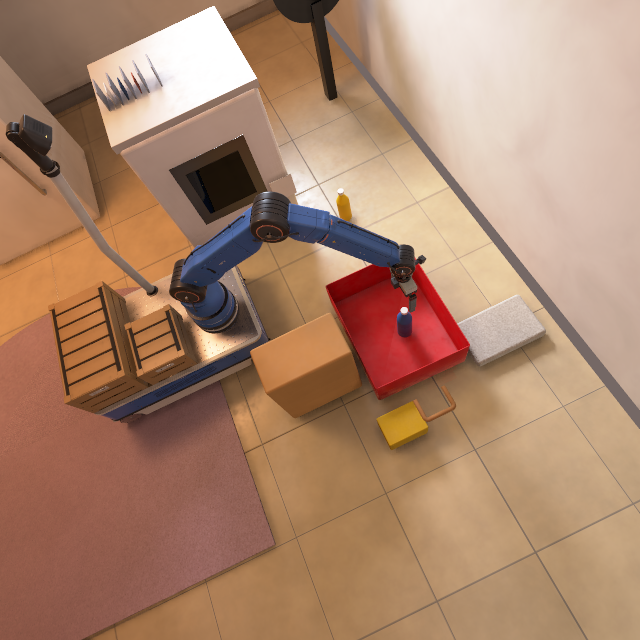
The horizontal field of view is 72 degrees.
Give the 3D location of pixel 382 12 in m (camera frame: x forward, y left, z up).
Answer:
(2.366, -0.333, 1.641)

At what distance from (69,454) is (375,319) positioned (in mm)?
1654

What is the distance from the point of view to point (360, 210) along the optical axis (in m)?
2.490

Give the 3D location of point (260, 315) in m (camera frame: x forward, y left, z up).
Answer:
(2.332, 0.313, 0.024)

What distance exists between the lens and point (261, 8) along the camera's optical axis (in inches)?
131.46

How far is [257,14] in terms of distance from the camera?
3362 mm

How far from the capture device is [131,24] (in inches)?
122.50

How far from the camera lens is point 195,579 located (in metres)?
1.856

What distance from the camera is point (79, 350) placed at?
6.200 feet

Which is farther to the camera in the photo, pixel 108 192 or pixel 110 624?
pixel 108 192

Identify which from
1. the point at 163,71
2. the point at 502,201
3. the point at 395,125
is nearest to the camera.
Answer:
the point at 163,71

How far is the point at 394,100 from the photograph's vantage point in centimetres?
275.0

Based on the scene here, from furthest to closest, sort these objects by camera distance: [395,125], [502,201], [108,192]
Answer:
[108,192] → [395,125] → [502,201]

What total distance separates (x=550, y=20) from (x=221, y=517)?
2.187 m

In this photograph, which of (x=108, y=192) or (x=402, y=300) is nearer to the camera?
(x=402, y=300)

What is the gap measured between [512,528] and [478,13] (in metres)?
1.964

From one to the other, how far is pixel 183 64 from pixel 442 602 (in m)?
2.405

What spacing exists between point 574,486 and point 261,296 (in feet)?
5.443

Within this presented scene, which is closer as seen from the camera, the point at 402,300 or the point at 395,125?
the point at 402,300

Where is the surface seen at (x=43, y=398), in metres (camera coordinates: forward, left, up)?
(2.353, 1.467, -0.417)

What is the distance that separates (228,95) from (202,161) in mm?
313

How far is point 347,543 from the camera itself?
5.975 ft

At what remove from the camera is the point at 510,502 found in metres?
1.775
